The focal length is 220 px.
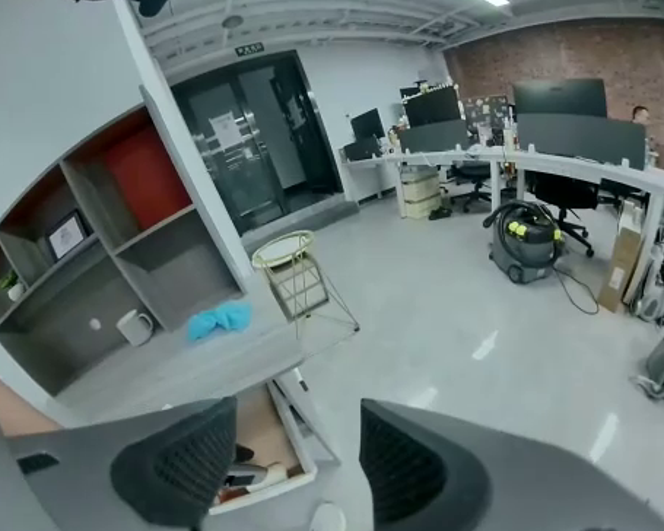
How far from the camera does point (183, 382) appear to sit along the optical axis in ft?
1.10

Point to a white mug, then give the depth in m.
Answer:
(133, 327), 0.486 m

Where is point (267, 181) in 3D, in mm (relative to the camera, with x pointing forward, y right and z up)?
(3257, -961, 1327)

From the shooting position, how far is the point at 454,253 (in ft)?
6.19

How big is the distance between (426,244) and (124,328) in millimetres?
2327

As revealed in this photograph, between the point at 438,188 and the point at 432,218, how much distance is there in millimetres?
413

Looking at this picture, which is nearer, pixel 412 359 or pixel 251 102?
pixel 412 359

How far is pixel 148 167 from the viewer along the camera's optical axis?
1.474ft

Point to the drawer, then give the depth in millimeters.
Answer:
[283,438], 362 millimeters

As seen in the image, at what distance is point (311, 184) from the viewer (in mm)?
4008

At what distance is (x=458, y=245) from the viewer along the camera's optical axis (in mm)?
1973

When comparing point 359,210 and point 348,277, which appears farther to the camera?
point 359,210

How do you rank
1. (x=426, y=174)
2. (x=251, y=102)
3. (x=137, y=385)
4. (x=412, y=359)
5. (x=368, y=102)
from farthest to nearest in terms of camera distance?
(x=368, y=102)
(x=251, y=102)
(x=426, y=174)
(x=412, y=359)
(x=137, y=385)

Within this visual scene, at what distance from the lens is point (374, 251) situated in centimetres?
230.0

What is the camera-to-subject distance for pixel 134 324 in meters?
0.49

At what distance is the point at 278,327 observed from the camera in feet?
1.40

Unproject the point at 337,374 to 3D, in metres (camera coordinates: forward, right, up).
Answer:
(1.123, 0.045, -0.594)

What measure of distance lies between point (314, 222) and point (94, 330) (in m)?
3.15

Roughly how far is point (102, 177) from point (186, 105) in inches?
121.54

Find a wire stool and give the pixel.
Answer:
[298,277]
